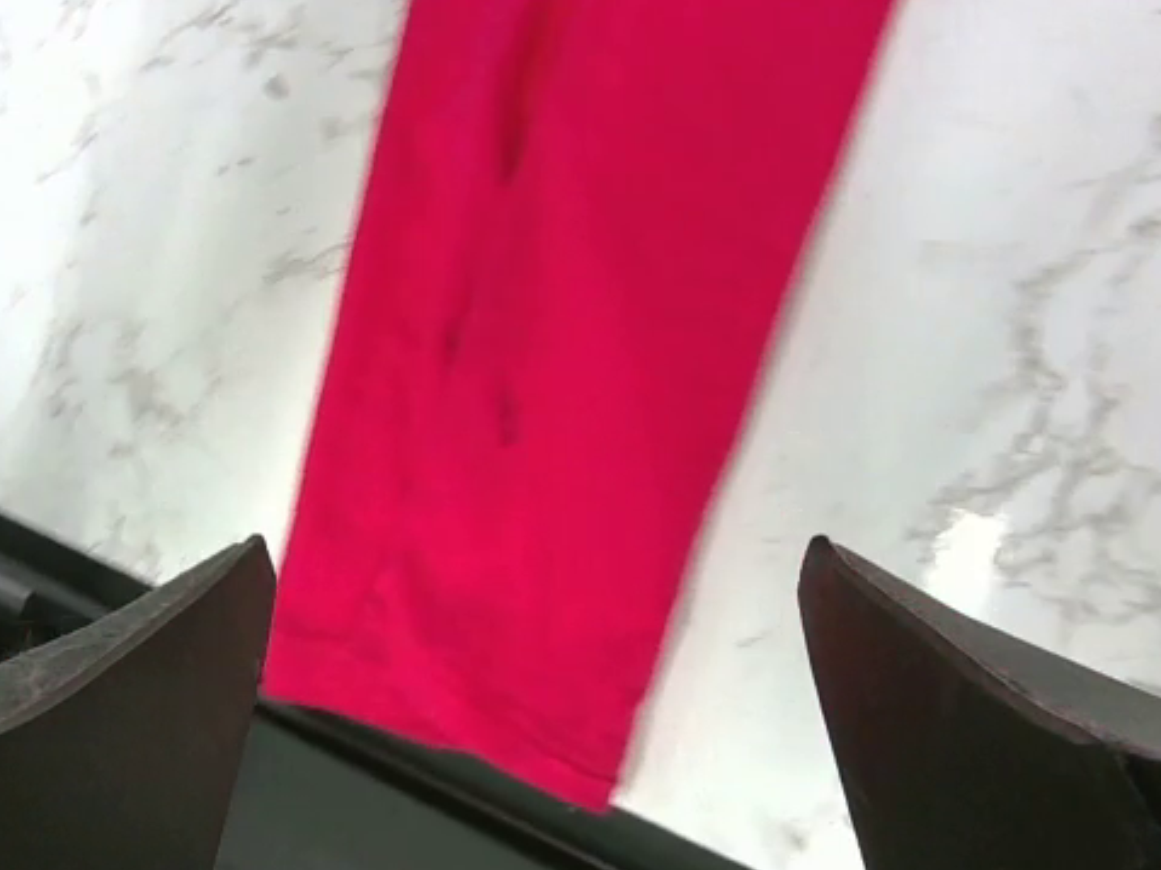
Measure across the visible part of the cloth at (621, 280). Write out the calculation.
True size ≈ 16.2 cm
Edge pixels: (368, 192), (768, 332)
Apparent size = √((768 − 368)² + (332 − 192)²) = 424 px
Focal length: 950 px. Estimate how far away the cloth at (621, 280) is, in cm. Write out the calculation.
Distance from the camera = focal length × true size ÷ apparent size = 950 × 16.2 ÷ 424 = 36.3 cm
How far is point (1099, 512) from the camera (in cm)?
30.3
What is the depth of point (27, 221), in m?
0.42
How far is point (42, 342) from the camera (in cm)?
42.3
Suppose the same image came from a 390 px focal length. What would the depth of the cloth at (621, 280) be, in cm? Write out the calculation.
Distance from the camera = focal length × true size ÷ apparent size = 390 × 16.2 ÷ 424 = 14.9 cm
